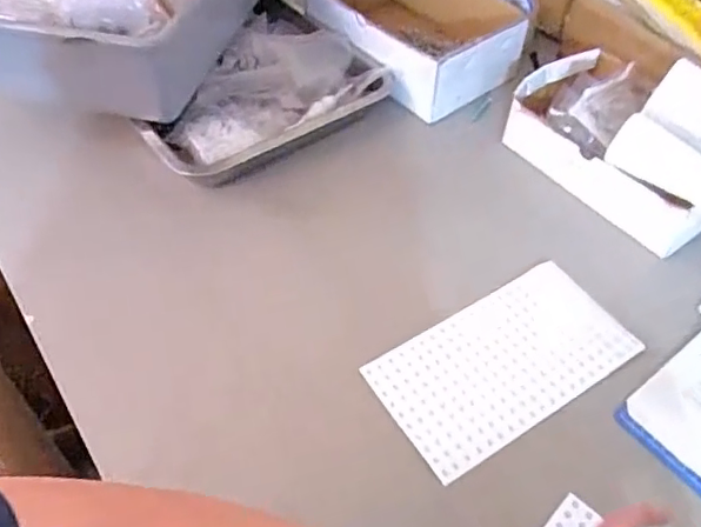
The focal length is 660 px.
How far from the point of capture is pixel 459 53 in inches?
29.61

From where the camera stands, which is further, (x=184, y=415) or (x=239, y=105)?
(x=184, y=415)

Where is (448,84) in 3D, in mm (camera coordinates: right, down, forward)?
(117, -213, 776)

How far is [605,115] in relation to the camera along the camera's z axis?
0.711 metres

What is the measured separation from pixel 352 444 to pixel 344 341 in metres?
0.134

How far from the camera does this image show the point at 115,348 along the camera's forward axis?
82.4 cm

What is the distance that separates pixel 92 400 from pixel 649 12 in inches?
33.06

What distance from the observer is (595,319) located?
62.1 centimetres

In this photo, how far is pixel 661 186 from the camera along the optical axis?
63.8 centimetres

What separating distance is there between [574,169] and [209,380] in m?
0.503

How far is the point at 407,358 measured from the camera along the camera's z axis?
0.595 meters

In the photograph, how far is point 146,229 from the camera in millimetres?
768

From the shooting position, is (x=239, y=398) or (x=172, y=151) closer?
(x=172, y=151)

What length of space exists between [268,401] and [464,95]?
45.4cm

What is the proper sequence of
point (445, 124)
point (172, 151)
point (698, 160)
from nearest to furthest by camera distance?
point (698, 160) → point (172, 151) → point (445, 124)

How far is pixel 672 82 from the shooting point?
66.4cm

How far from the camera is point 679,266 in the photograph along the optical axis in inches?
26.63

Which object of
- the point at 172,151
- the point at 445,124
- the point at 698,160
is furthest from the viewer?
the point at 445,124

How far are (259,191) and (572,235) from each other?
0.357m

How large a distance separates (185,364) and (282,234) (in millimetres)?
210

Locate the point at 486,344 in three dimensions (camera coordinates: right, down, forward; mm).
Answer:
(125, 74, 606)

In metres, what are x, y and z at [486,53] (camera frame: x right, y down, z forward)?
(0.164, -0.253, 0.784)
